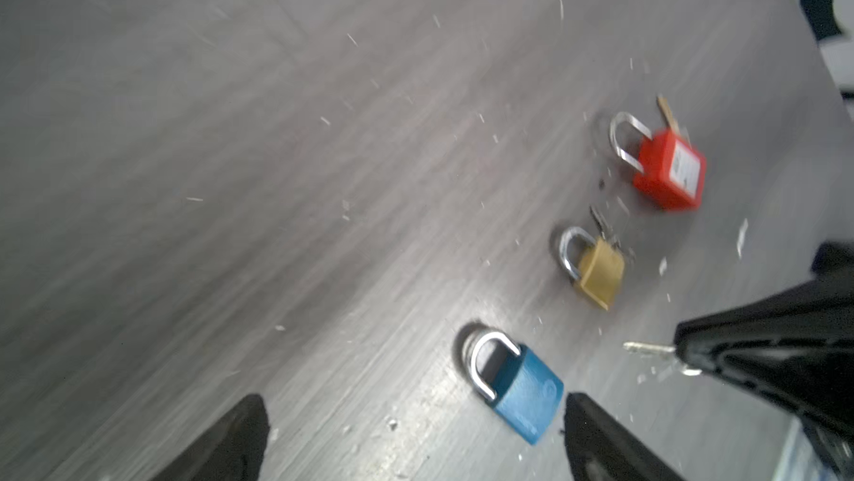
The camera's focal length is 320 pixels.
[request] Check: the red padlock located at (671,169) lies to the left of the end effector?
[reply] No
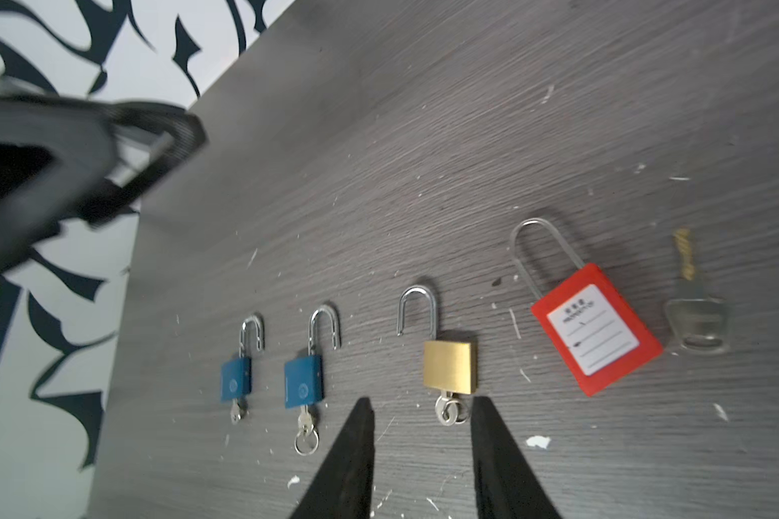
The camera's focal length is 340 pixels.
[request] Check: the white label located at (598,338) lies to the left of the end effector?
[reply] No
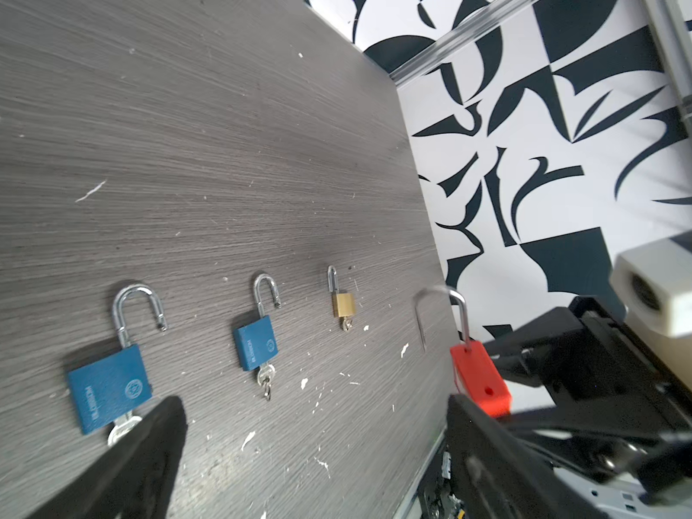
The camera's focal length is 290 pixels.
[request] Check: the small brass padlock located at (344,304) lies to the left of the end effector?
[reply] No
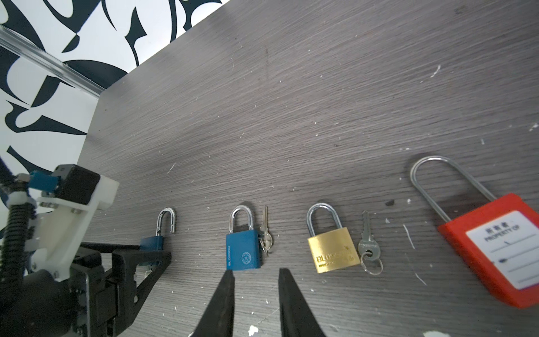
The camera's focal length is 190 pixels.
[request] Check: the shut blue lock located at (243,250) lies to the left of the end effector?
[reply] Yes
